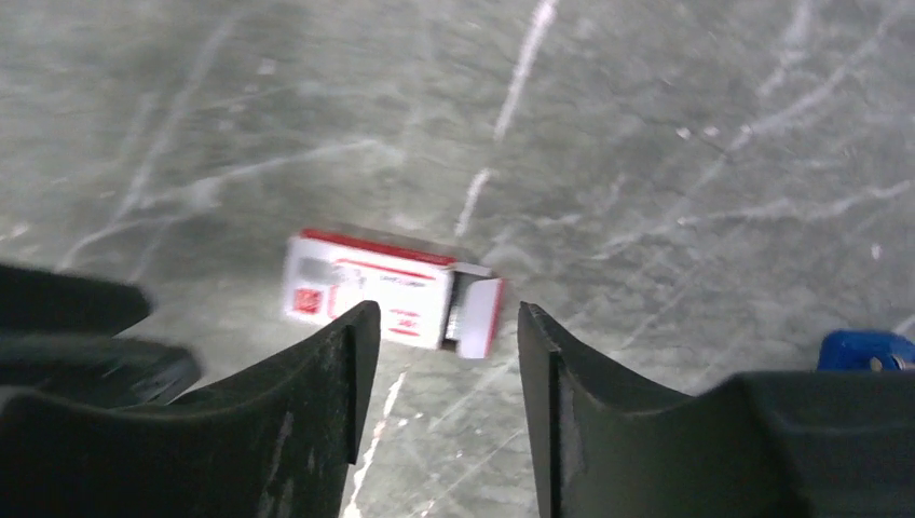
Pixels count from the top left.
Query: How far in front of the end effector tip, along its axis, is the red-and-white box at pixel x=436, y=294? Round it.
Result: Approximately 3 cm
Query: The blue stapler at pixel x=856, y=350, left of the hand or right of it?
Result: Right
